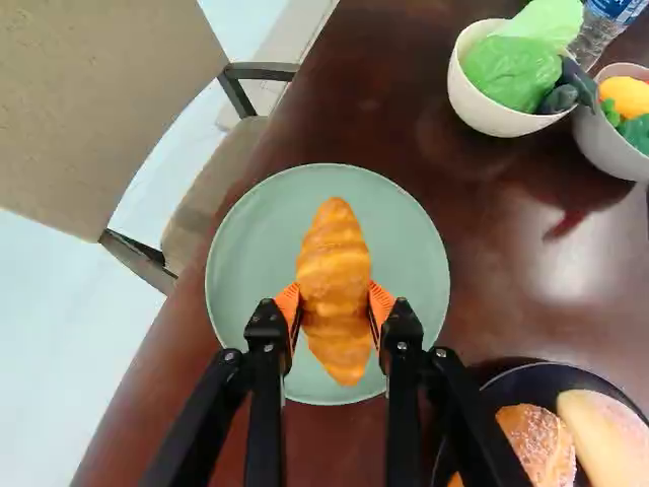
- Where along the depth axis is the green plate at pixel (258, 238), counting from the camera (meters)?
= 0.278
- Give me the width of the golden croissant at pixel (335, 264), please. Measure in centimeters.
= 4.8
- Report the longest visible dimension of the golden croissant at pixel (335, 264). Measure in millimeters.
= 137
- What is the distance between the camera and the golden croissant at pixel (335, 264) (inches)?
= 6.6
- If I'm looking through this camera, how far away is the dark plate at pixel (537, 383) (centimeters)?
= 24.4
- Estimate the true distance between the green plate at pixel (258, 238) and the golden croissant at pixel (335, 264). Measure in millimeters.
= 142
